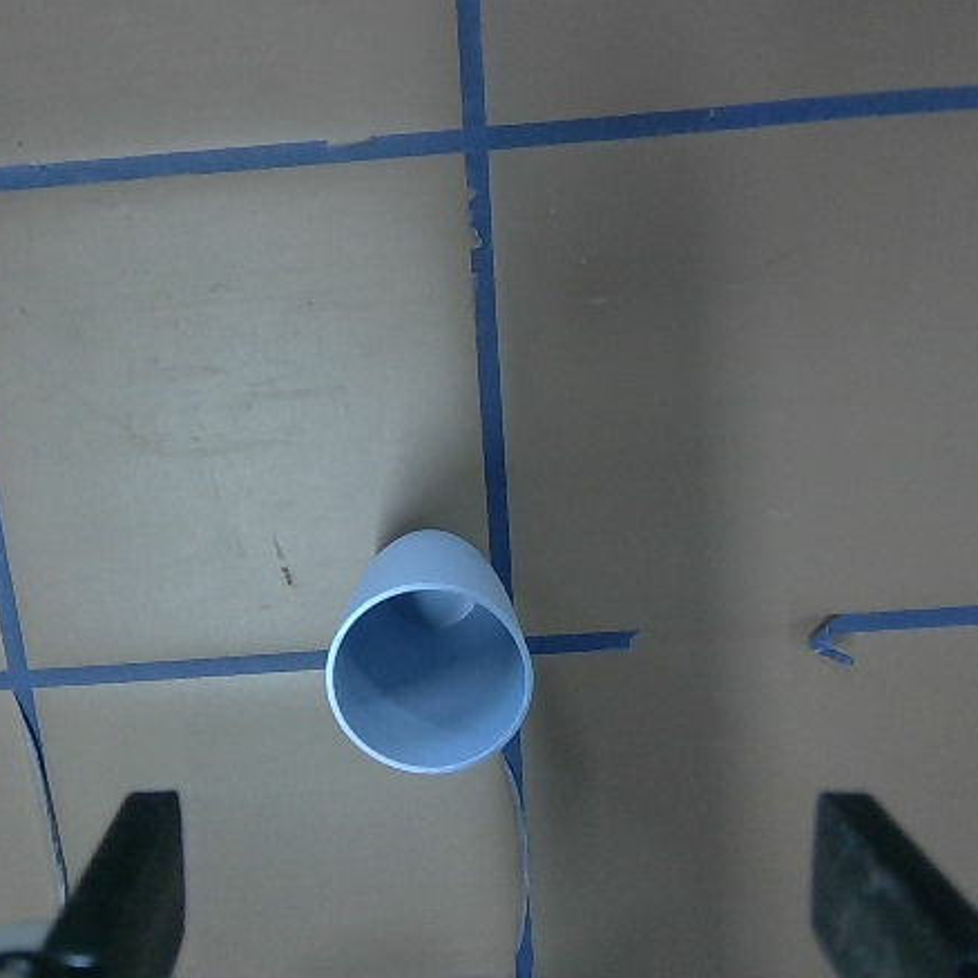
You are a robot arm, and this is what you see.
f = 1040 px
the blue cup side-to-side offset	left: 0.2 in
